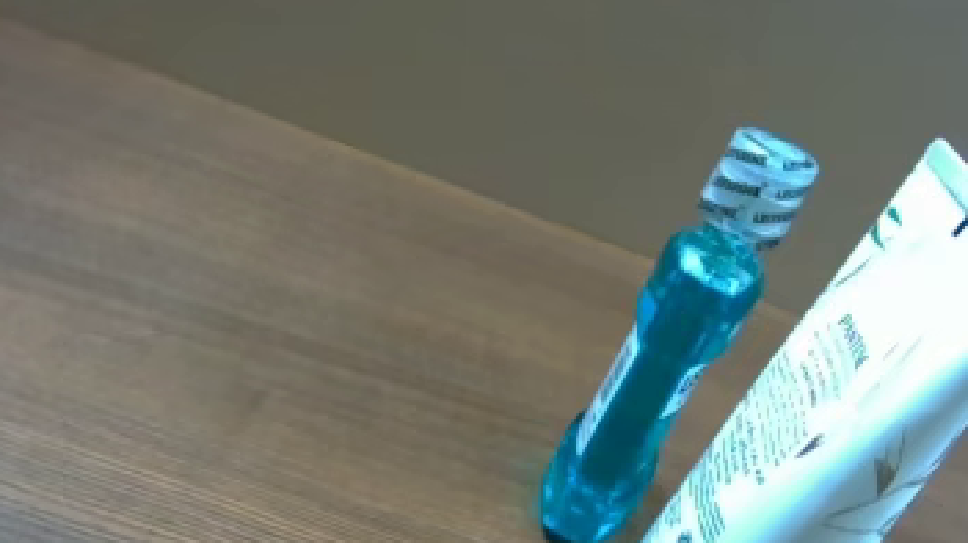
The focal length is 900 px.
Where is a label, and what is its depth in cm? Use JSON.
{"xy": [630, 348], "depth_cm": 33.2}
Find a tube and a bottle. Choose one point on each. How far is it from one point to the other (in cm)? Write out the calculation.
Tube: at (919, 326), depth ≈ 17.5 cm
Bottle: at (704, 285), depth ≈ 30.3 cm
Difference across the image ≈ 1.7 cm
Depth difference = 30.3 - 17.5 = 12.8 cm
Distance = sqrt(difference across the image^2 + depth difference^2) = sqrt(1.7^2 + 12.8^2) = 12.9 cm
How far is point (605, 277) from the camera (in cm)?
59.0
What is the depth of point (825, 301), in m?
0.21
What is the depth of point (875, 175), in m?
0.59
